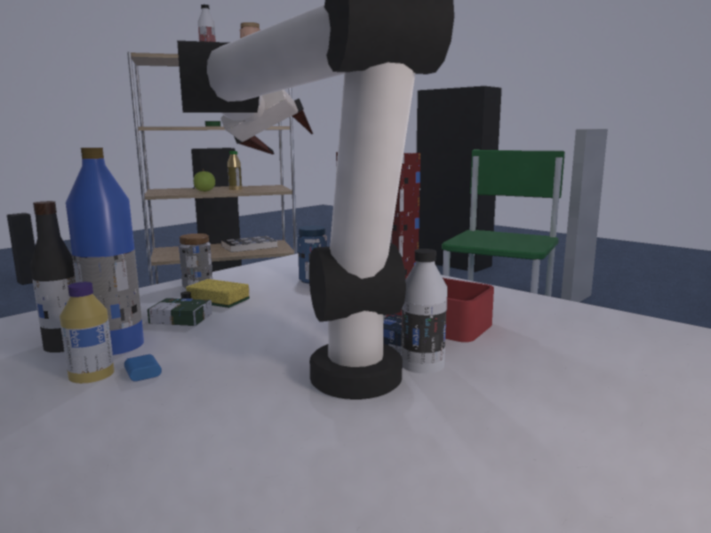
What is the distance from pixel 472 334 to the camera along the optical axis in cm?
88.7

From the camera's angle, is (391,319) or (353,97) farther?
(391,319)

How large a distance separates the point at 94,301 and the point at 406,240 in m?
0.568

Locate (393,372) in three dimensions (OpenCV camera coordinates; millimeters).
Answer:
(49, 137, 711)

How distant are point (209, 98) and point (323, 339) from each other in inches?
16.11

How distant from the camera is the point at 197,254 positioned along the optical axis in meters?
1.168

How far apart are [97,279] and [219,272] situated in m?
0.529

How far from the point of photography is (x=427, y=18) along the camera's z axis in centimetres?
51.6

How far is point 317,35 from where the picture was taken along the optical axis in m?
0.572

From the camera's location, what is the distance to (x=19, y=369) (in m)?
0.794

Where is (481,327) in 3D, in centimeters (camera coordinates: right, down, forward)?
(20.9, 10.1, 91.5)

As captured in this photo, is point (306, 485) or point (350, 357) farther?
point (350, 357)

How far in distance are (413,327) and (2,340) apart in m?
0.680

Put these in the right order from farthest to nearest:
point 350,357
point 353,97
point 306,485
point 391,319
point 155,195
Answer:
1. point 155,195
2. point 391,319
3. point 350,357
4. point 353,97
5. point 306,485

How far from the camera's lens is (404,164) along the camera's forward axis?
3.389 feet

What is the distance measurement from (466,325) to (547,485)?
1.213 ft

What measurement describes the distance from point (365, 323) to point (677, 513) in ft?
1.234

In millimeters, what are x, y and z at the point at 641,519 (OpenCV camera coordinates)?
(251, 222, 482)

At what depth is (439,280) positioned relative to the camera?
29.82 inches

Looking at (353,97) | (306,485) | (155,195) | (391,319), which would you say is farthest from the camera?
(155,195)

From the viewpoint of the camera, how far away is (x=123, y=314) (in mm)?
840

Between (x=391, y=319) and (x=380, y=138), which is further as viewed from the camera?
(x=391, y=319)

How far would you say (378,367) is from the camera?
712mm
